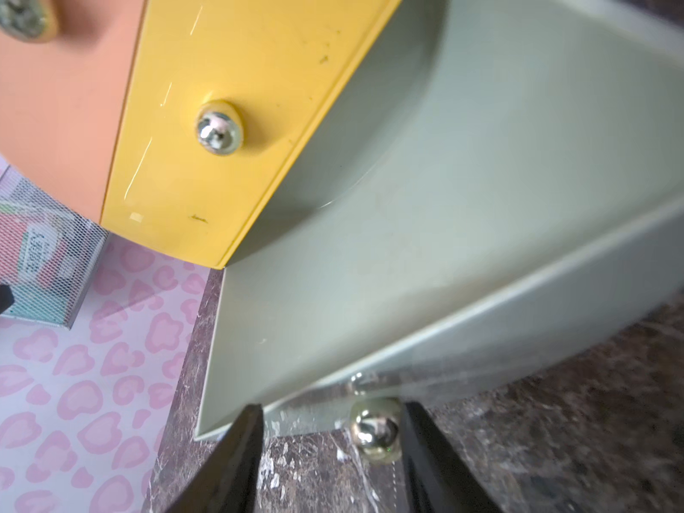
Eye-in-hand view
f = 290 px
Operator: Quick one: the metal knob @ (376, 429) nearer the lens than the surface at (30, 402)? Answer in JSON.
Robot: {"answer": true}
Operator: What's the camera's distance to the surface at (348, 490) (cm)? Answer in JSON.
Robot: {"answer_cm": 18.2}
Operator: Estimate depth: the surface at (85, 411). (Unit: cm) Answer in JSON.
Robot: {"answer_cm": 56.3}
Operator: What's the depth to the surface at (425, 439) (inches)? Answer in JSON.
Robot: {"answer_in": 3.0}
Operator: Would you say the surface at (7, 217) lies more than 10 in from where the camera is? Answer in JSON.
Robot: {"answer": true}
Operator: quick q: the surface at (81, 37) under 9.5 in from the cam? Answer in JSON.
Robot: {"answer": true}
